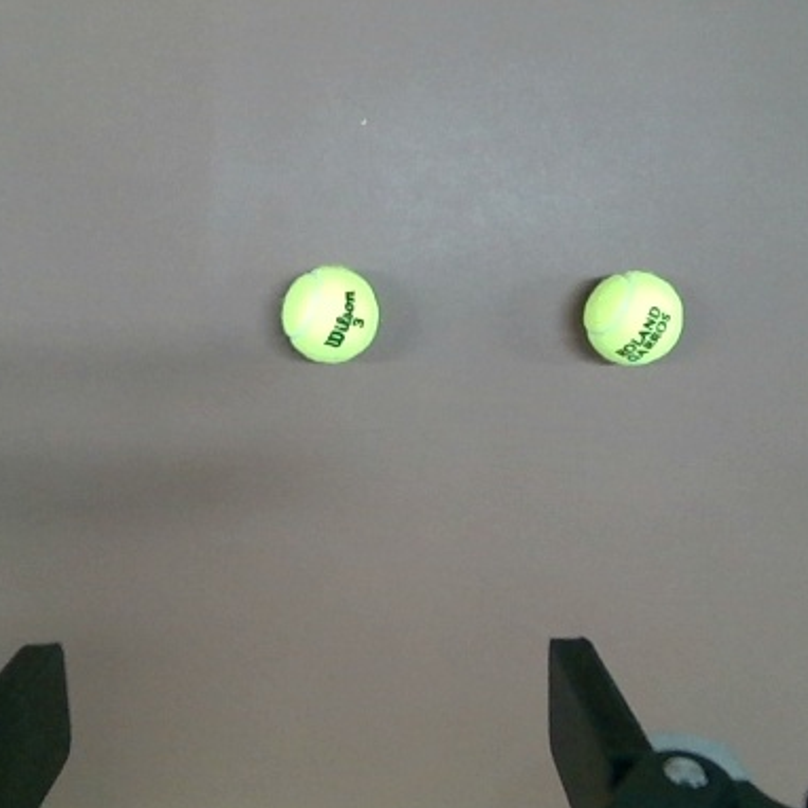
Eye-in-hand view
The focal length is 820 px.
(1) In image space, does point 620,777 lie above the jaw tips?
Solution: no
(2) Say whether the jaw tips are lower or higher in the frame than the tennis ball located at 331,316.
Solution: lower
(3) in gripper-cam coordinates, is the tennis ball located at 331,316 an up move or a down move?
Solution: up
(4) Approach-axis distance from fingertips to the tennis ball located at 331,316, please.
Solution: 38.8 centimetres
